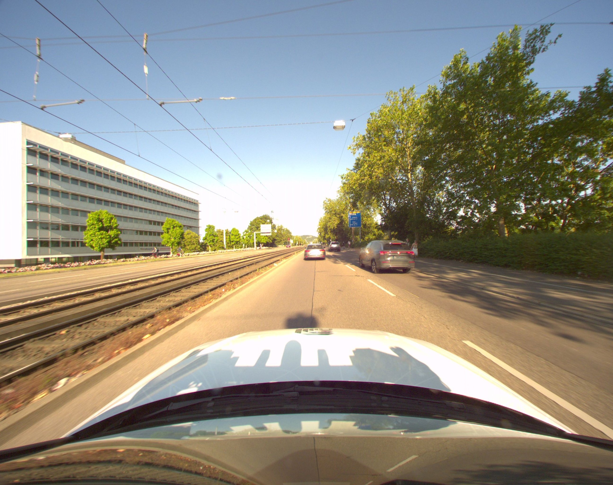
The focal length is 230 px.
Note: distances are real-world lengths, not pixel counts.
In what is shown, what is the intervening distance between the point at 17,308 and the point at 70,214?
62092 mm

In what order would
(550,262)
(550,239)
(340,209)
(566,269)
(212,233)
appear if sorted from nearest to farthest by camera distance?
(566,269) < (550,262) < (550,239) < (212,233) < (340,209)

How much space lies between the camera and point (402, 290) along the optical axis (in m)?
7.15

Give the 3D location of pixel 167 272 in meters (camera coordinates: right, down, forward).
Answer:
(-8.90, 1.95, 14.21)

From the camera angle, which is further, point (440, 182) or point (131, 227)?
point (131, 227)

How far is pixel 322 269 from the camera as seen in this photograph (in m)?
12.7

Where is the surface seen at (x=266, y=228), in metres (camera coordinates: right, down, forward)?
(-14.91, -4.14, 76.47)

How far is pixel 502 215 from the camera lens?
1597 centimetres

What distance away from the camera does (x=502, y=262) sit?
37.5 ft

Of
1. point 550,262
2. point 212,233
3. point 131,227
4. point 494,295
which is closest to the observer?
point 494,295

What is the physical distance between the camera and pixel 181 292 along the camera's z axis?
831 centimetres

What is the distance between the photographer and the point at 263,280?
9.39 m

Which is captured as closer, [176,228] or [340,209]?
[176,228]

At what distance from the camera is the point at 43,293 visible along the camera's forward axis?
8.10m

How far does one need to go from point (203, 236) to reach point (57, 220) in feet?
92.3

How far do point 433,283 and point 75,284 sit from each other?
16137 mm

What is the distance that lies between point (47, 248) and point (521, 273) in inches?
2782

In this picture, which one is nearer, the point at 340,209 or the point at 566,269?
the point at 566,269

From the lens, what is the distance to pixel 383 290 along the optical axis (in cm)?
716

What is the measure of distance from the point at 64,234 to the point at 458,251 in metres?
70.1

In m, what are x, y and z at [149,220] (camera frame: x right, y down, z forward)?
(-50.65, -6.47, 72.10)

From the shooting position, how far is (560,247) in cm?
909

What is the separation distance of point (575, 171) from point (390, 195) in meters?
19.7
